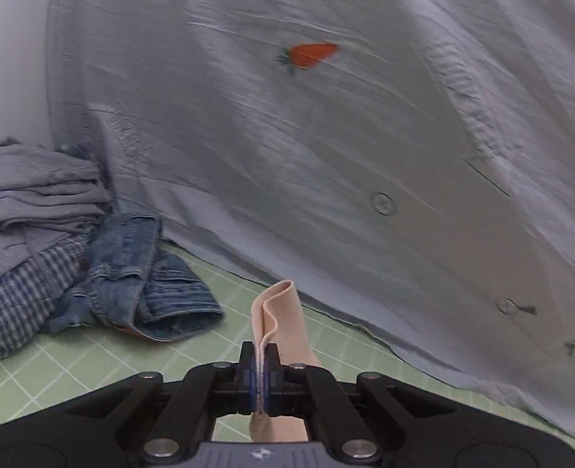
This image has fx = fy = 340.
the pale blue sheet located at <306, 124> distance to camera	0.364 m.
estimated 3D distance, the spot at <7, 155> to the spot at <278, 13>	0.383 m.
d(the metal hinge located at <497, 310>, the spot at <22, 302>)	Metal hinge not visible.
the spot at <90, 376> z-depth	0.258 m.
